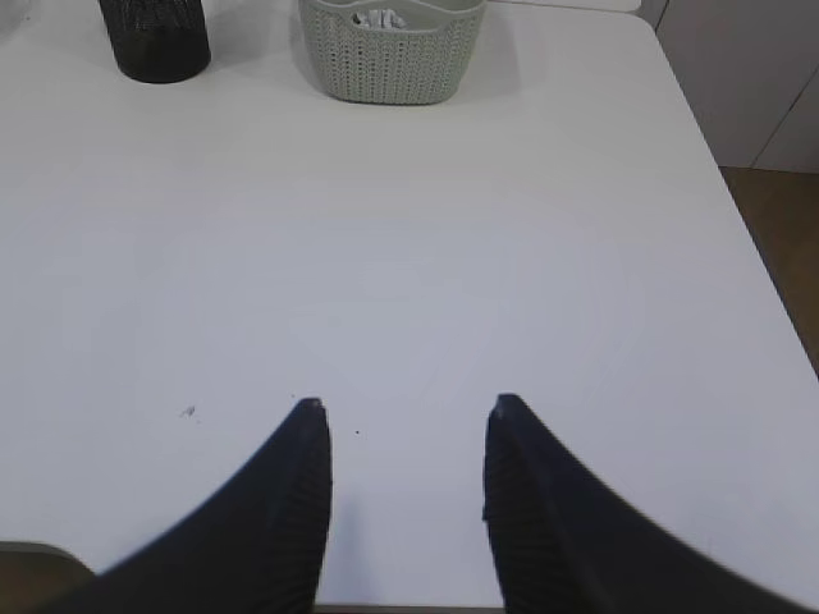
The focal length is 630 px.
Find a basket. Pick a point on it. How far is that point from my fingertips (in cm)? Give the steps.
Where the fingertips would meet: at (405, 414), depth ≈ 12.1 cm
Basket: at (413, 63), depth ≈ 50.8 cm
Forward = object depth − fingertip depth = 50.8 − 12.1 = 38.7 cm
Right of the fingertips ≈ 0.3 cm
Down from the fingertips ≈ -20.3 cm
Straight-line distance = √(forward² + right² + down²) = √(38.7² + 0.3² + (-20.3)²) = 43.7 cm
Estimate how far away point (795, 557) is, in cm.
33.1
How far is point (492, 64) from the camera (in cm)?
60.4
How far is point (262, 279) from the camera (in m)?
0.417
